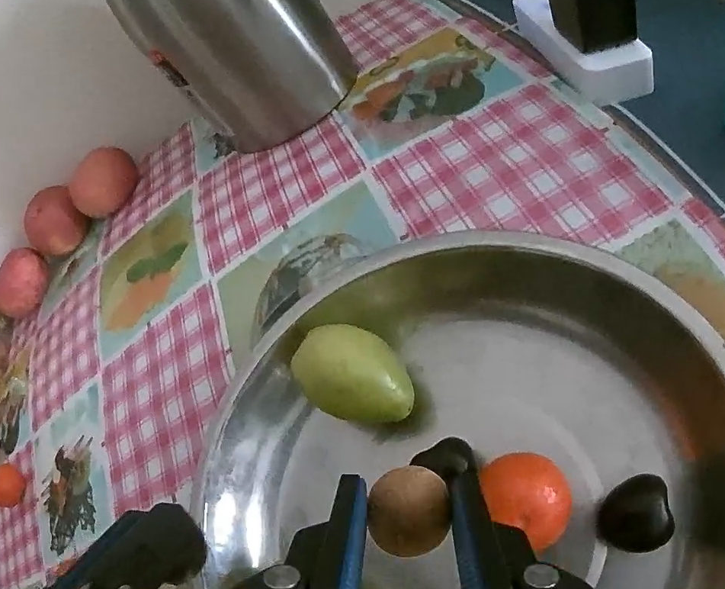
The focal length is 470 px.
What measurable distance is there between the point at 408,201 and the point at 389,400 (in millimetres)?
117

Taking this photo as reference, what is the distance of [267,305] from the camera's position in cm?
25.8

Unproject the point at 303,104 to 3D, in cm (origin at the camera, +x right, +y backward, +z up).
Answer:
(-4.3, -31.4, 13.6)

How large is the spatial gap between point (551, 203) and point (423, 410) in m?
0.116

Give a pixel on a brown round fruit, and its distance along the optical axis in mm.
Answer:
(407, 509), 108 mm

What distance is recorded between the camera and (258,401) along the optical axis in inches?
7.92

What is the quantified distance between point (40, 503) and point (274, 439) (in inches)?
10.19

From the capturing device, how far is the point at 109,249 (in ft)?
1.253

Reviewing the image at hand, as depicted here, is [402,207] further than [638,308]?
Yes

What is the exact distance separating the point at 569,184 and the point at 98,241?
408 mm

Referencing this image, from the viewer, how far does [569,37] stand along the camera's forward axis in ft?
0.719

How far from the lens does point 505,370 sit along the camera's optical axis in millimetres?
182

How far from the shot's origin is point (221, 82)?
0.941 feet

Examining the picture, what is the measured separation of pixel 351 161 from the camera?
283 mm

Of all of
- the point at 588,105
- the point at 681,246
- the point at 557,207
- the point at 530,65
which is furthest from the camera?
the point at 530,65

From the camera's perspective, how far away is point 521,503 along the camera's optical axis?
0.128 m

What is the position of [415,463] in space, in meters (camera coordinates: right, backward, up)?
(0.019, -0.161, -0.061)

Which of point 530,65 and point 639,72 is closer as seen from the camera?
point 639,72
